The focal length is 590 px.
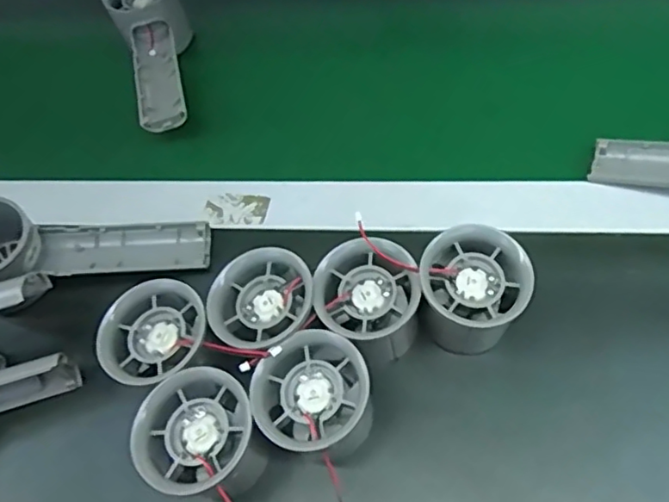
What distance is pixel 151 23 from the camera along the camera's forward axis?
1.534 ft

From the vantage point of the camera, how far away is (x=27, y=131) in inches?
35.58

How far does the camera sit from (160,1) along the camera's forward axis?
467mm

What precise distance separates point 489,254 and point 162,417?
0.18 meters

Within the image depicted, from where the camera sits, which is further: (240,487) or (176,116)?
(176,116)

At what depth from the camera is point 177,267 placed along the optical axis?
37.1cm

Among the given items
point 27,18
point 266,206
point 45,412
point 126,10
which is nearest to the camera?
point 45,412

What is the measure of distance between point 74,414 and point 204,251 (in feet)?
0.38

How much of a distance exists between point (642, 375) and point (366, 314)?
6.18 inches

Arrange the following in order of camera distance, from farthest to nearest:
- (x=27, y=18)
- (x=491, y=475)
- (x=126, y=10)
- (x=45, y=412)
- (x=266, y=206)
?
(x=27, y=18), (x=126, y=10), (x=266, y=206), (x=45, y=412), (x=491, y=475)

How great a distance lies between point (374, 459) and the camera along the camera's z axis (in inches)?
12.36

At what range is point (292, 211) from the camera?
0.40m

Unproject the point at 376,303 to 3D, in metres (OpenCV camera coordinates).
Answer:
(0.023, 0.027, 0.312)

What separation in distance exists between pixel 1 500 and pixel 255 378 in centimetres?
15.9

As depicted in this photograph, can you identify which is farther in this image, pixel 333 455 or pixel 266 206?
pixel 266 206

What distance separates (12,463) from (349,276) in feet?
0.70

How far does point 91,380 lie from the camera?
359 mm

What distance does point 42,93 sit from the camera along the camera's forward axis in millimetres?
861

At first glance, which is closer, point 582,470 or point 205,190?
point 582,470

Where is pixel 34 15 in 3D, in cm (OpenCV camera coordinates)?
(-36.5, -28.9, 72.7)

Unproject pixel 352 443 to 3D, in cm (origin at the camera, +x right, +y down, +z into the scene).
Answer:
(1.0, 9.9, 31.7)

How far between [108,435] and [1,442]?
0.07 meters

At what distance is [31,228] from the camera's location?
0.37 meters
